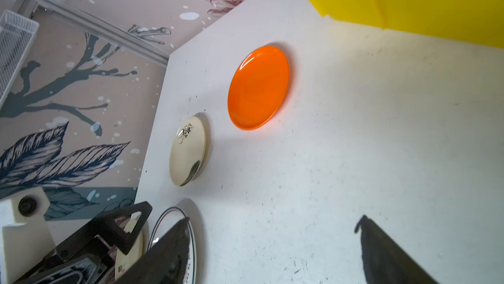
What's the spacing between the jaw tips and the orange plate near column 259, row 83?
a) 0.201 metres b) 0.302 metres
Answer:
b) 0.302 metres
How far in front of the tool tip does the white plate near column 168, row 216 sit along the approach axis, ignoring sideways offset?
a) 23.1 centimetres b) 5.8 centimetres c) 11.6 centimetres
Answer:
a) 23.1 centimetres
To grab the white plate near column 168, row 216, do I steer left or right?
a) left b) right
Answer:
a) left
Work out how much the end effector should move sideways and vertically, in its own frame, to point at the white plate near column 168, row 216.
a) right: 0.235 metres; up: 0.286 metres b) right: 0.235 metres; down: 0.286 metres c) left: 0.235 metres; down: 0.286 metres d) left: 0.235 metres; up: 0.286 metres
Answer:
c) left: 0.235 metres; down: 0.286 metres
